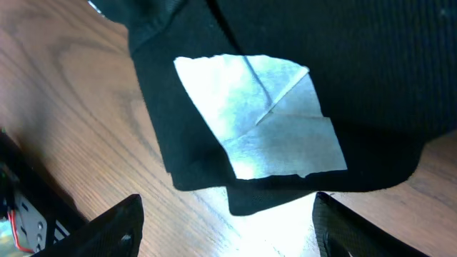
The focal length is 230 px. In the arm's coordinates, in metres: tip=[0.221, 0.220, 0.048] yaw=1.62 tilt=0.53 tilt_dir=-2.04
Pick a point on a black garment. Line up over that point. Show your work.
Black garment: pixel (375, 46)
Spot straight below the gripper: (270, 167)
Error right in the picture ≈ 0.050 m
Error up in the picture ≈ 0.070 m
Picture right, in the arm's axes = (cos(yaw), sin(yaw)) = (cos(1.62), sin(1.62)) = (-0.049, 0.999)
Picture up, in the arm's axes = (-sin(yaw), cos(yaw)) = (-0.999, -0.049)
Move = error right * picture right + error up * picture up = 0.050 * (-0.049, 0.999) + 0.070 * (-0.999, -0.049) = (-0.072, 0.047) m
Target = tip + move = (0.221, 0.220) + (-0.072, 0.047) = (0.149, 0.267) m
Distance to move = sqrt((-0.072)^2 + 0.047^2) = 0.086 m
Already lined up (within 0.02 m)? 0.086 >= 0.02, so no
